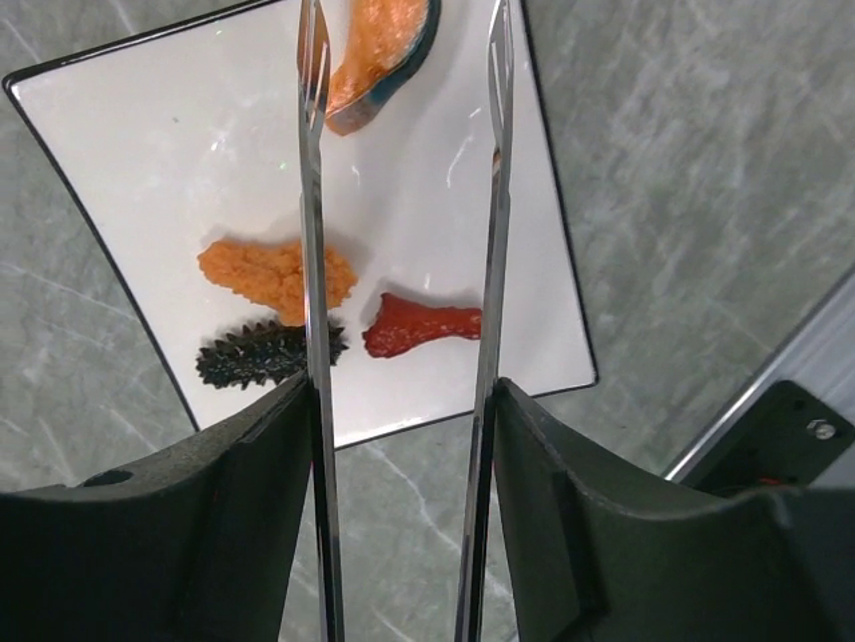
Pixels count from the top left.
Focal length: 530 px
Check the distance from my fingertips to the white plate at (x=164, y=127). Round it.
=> 0.17 m
